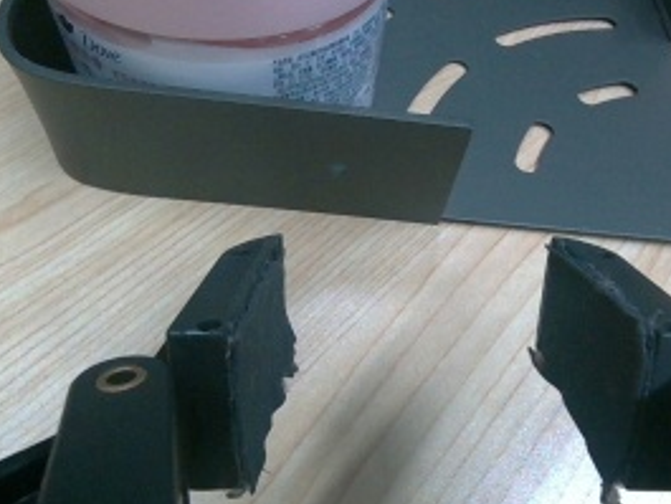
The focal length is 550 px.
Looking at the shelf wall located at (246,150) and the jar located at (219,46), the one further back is the shelf wall.
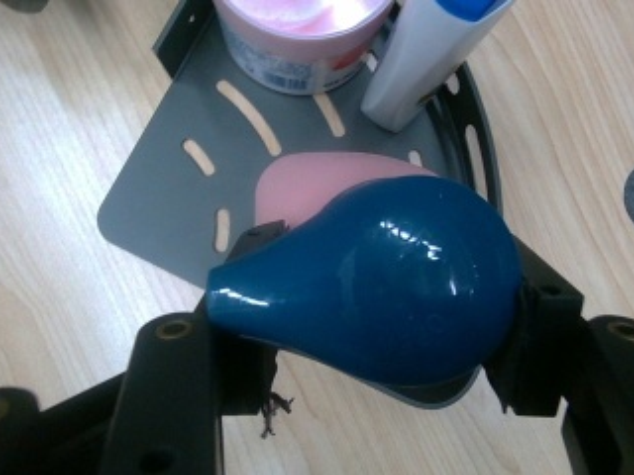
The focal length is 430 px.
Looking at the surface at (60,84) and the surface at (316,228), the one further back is the surface at (60,84).
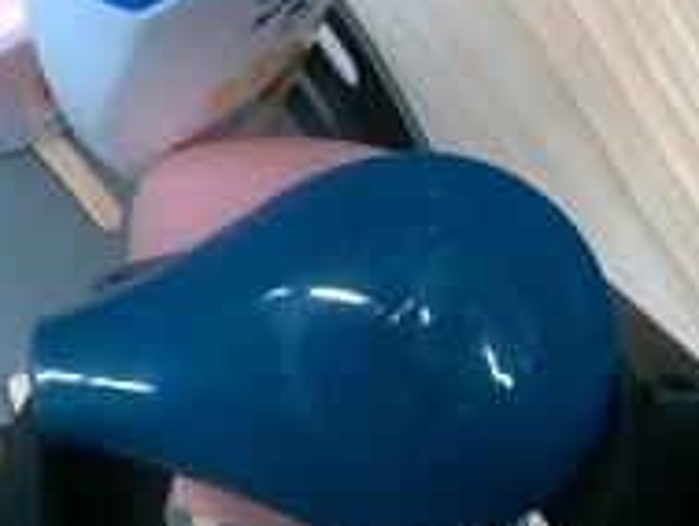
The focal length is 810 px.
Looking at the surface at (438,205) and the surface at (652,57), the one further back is the surface at (652,57).
